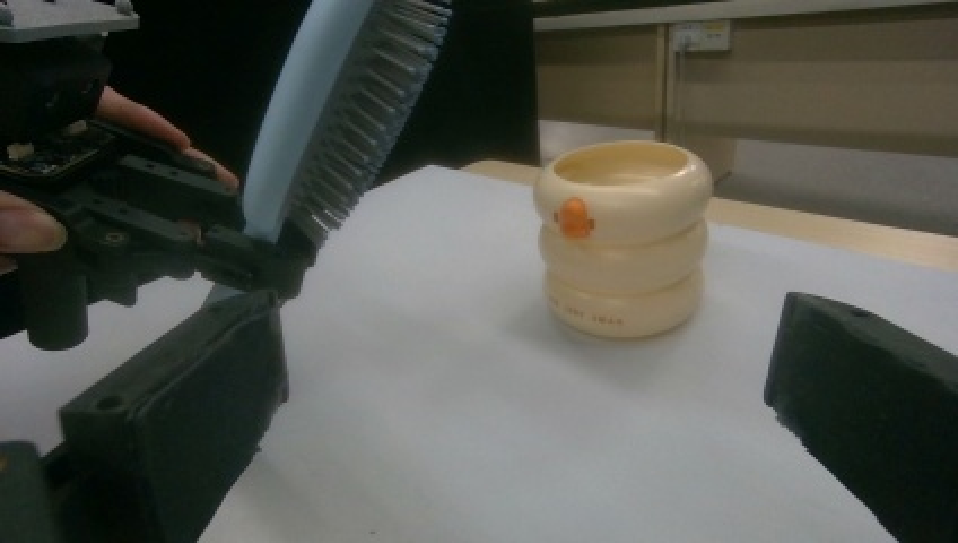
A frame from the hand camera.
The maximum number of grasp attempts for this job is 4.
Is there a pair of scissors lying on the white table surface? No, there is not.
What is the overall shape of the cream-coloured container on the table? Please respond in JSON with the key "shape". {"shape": "cylindrical"}
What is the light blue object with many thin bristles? It is a hairbrush.
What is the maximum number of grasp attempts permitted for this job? The maximum number of grasp attempts permitted is 4.
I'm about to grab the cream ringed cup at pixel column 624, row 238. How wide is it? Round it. 10 cm
